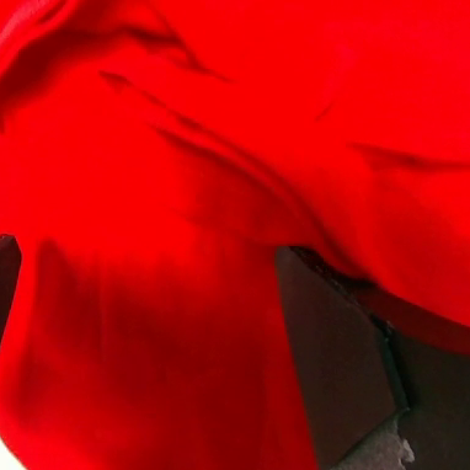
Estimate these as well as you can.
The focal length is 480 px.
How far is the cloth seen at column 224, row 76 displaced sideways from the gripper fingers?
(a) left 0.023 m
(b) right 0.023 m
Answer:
b
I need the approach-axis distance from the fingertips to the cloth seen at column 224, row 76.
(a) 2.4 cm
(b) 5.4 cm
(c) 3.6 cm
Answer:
c
